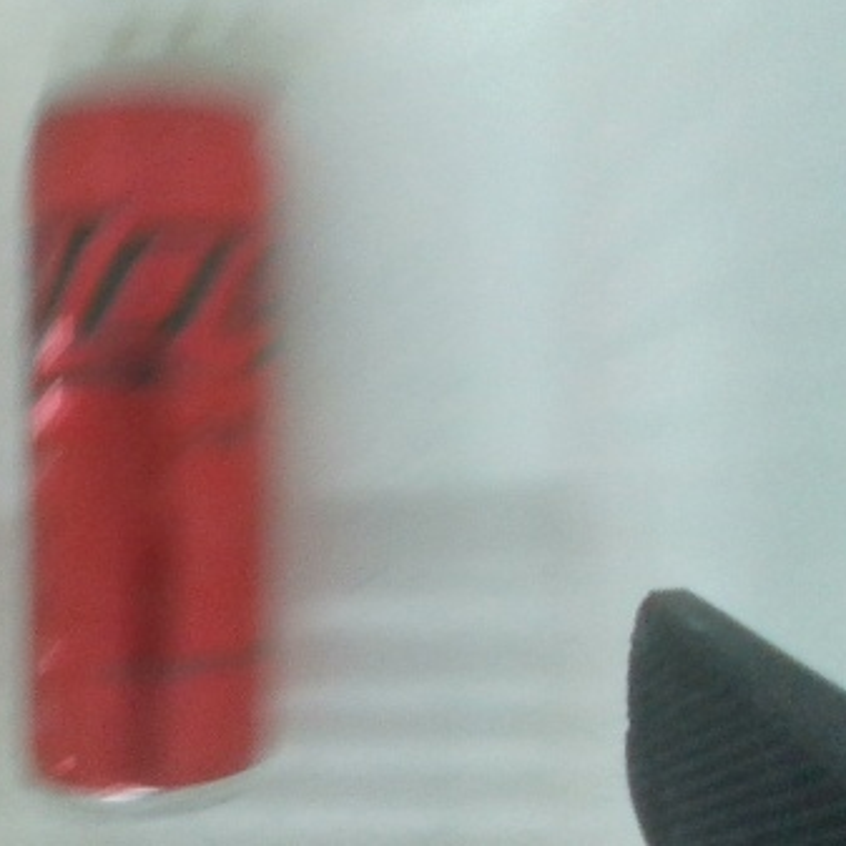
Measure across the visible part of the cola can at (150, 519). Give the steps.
Physical size ≈ 13.2 cm
Edge pixels: (150, 96), (150, 789)
Apparent size = 789 - 96 = 693 px
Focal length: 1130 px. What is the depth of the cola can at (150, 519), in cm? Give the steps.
Distance from the camera = focal length · physical size / apparent size = 1130 · 13.2 / 693 = 21.5 cm
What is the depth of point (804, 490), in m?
0.26
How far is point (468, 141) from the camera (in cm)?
26.3
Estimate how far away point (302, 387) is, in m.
0.26
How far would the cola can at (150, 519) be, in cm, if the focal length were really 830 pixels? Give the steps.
Distance from the camera = focal length · physical size / apparent size = 830 · 13.2 / 693 = 15.8 cm
